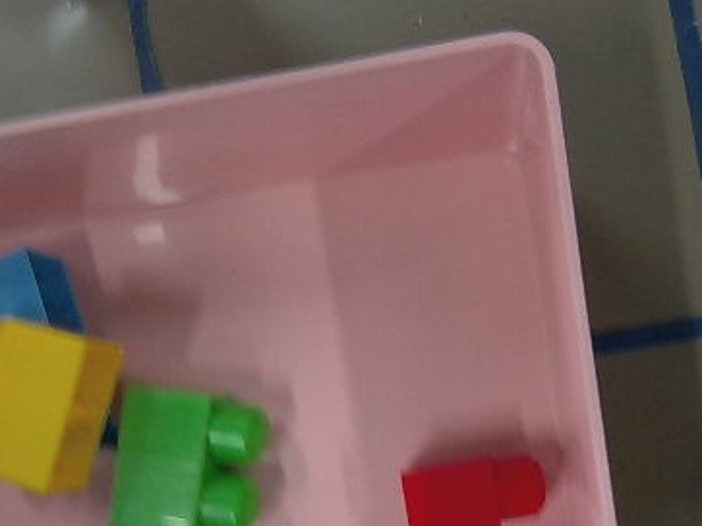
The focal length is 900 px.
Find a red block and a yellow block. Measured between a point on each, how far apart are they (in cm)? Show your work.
Red block: pixel (455, 499), depth ≈ 36.9 cm
Yellow block: pixel (26, 432), depth ≈ 35.5 cm
Difference in the image plane ≈ 17.3 cm
Depth difference = 36.9 - 35.5 = 1.4 cm
Total distance = sqrt(difference in the image plane^2 + depth difference^2) = sqrt(17.3^2 + 1.4^2) = 17.4 cm
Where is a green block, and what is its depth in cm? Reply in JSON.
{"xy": [180, 438], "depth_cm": 37.8}
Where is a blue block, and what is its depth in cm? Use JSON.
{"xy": [26, 283], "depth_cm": 39.1}
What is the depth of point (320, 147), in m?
0.371
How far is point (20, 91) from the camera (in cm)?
43.0
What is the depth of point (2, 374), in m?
0.357
